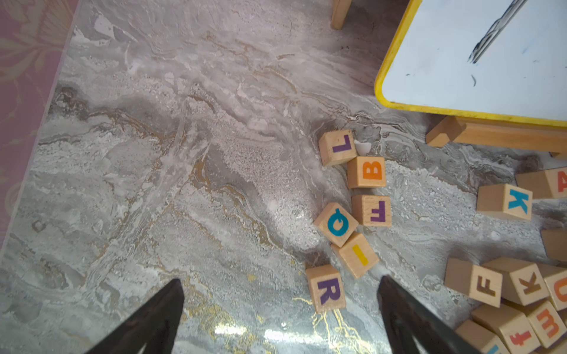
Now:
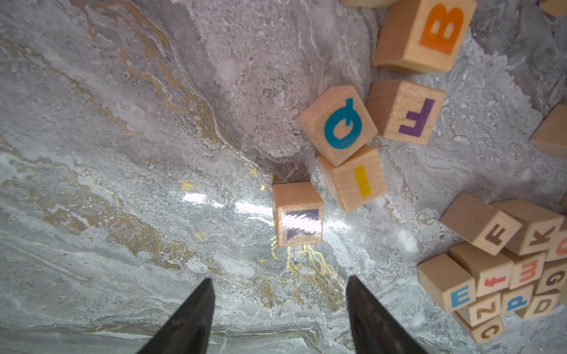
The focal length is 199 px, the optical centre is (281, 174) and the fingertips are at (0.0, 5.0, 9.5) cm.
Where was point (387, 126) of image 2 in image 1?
[363, 219]
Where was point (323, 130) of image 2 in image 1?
[327, 227]
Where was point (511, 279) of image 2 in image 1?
[537, 334]
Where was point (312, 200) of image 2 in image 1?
[332, 272]
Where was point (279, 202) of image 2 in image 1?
[311, 276]
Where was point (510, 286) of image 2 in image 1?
[542, 343]
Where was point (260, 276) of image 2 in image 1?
out of view
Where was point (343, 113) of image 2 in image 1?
[336, 216]
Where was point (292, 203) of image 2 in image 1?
[319, 275]
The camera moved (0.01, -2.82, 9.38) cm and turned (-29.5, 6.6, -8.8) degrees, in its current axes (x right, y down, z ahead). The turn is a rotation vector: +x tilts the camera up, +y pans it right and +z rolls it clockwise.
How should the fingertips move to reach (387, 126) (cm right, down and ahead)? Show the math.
Match in image 1: (363, 219)
Lens distortion: small
Corrected for the turn = (363, 219) rotated by (29.5, -6.6, 8.8) degrees = (338, 125)
Disparity in x = 338 - 387 = -49 px
Pixels from centre = 338 - 281 = 57 px
Depth = (focal length × move right - pixels from centre × move ahead) / disparity = (199 × 0.01 - 57 × 9.38) / (-49) = (1.99 - 534.66) / (-49) = -532.67 / (-49) = 10.9 cm
Right of the camera ≈ 5.8 cm
Down from the camera ≈ -2.4 cm
Offset = (right, down, depth) - fingertips = (5.8, -2.4, 10.9) - (0.0, 5.0, 9.5) = (5.8, -7.4, 1.4) cm
Between the fingers? no
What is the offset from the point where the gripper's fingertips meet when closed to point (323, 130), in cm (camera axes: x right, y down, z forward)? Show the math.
Match in image 1: (327, 227)
Lens distortion: small, but non-square pixels can throw off triangulation
Depth ≈ 10.5 cm
Right of the camera ≈ 2.2 cm
Down from the camera ≈ -2.1 cm
Offset = (right, down, depth) - fingertips = (2.2, -2.1, 10.5) - (0.0, 5.0, 9.5) = (2.2, -7.1, 1.0) cm
Between the fingers? no
